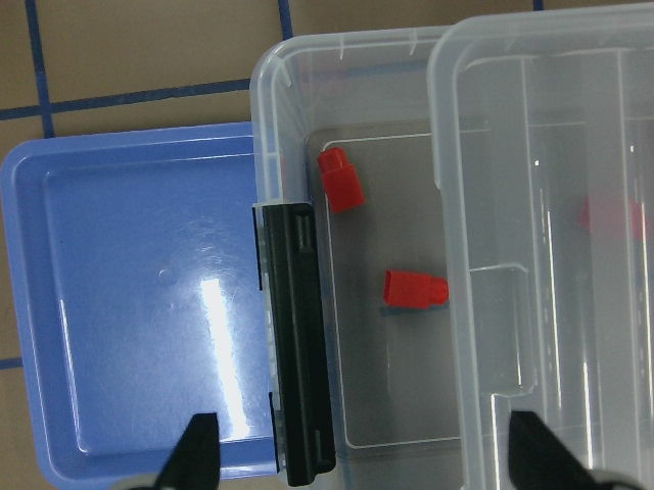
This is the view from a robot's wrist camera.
**camera to point (15, 229) distance pls
Give it in millimetres.**
about 434 mm

**How far is point (233, 125) to point (549, 16)? Give it in millimetres.**
about 271 mm

**What's the depth to point (272, 99)? Give it in millimetres.**
about 292 mm

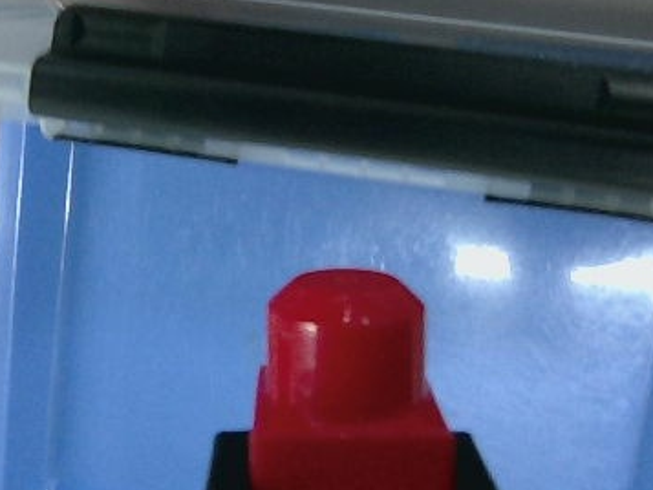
**camera to point (372, 108) distance pls
Give it in millimetres.**
about 214 mm

**How far is point (196, 234) to point (83, 117)? Give it in millimetres.**
about 187 mm

**What's the depth to point (101, 152)? Give it in millimetres.**
about 403 mm

